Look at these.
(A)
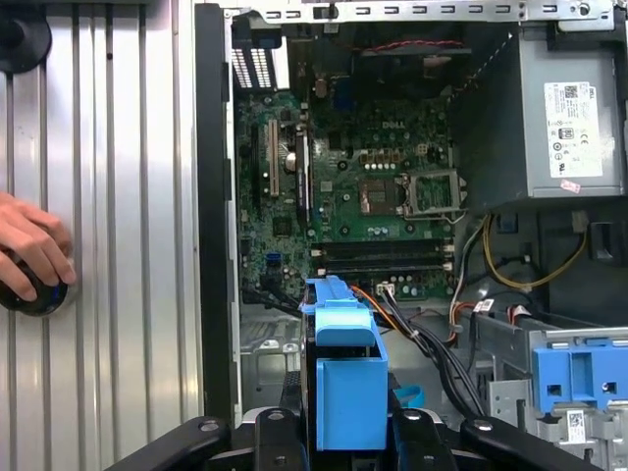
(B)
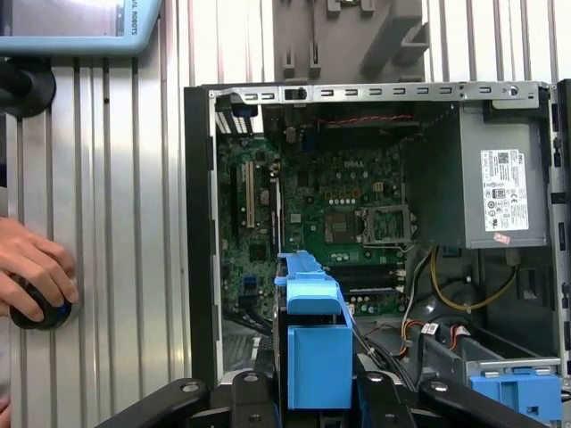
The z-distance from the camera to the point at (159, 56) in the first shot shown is 47 cm.
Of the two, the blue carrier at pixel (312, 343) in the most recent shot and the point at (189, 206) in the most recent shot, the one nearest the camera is the blue carrier at pixel (312, 343) in the most recent shot.
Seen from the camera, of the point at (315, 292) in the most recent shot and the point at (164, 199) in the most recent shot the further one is the point at (164, 199) in the most recent shot.
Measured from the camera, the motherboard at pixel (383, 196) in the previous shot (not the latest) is 45 cm away.
